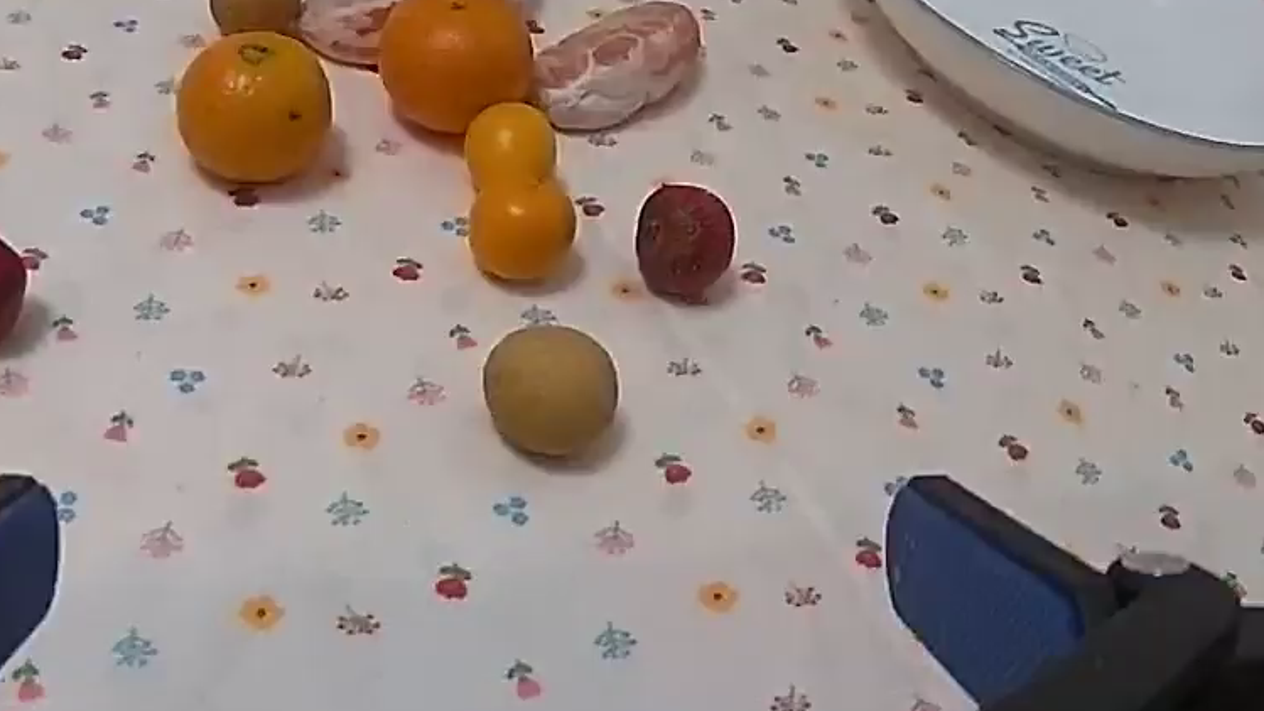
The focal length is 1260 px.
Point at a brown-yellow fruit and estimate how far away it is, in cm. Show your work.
Position in the image: (552, 390)
Opposite edges: (550, 326), (550, 458)
Size in the image = 458 - 326 = 132 px
Physical size ≈ 2.6 cm
Distance from the camera = focal length × physical size / size in the image = 1260 × 2.6 / 132 = 24.8 cm
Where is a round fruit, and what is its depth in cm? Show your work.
Position in the image: (252, 108)
Opposite edges: (176, 108), (331, 108)
Size in the image = 331 - 176 = 155 px
Physical size ≈ 3.7 cm
Distance from the camera = focal length × physical size / size in the image = 1260 × 3.7 / 155 = 30.1 cm
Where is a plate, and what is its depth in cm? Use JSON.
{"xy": [1077, 17], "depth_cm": 45.6}
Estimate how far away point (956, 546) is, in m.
0.120
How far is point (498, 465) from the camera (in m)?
0.251
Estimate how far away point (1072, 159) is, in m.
0.372
